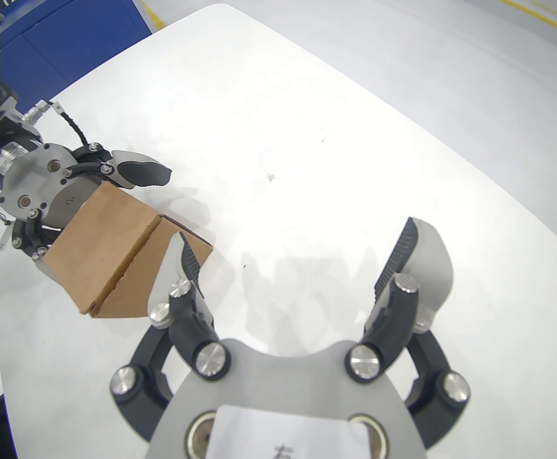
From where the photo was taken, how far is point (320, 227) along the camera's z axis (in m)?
0.214

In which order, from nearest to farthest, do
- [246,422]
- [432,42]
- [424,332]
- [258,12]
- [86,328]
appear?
1. [246,422]
2. [424,332]
3. [86,328]
4. [432,42]
5. [258,12]

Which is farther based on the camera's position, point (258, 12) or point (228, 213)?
point (258, 12)

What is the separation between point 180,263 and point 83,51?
0.895m

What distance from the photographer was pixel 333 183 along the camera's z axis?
0.759ft

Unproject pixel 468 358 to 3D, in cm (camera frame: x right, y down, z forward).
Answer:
(14.8, 11.5, 15.3)

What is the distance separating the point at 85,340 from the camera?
0.196 meters

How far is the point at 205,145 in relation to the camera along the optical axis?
280 millimetres

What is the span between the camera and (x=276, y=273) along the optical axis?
0.201 metres

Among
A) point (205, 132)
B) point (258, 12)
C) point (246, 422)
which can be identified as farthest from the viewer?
point (258, 12)

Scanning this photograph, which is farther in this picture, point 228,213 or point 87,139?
point 87,139

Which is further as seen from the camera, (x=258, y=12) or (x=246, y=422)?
(x=258, y=12)

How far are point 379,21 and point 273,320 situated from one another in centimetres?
221.3

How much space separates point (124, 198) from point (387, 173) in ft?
0.826

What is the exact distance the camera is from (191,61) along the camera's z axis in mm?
369

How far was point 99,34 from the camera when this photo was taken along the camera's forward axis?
54.0cm

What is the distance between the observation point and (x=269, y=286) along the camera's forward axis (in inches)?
7.76

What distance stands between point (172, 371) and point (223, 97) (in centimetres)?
35.6

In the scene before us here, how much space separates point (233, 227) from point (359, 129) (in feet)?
0.628

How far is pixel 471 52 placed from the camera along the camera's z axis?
4.158 feet

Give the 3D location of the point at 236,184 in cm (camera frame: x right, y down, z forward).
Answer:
(-5.6, -3.8, 24.8)

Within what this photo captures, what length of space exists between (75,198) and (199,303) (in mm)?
198

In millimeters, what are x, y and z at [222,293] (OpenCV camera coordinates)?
(-60, 76, 200)
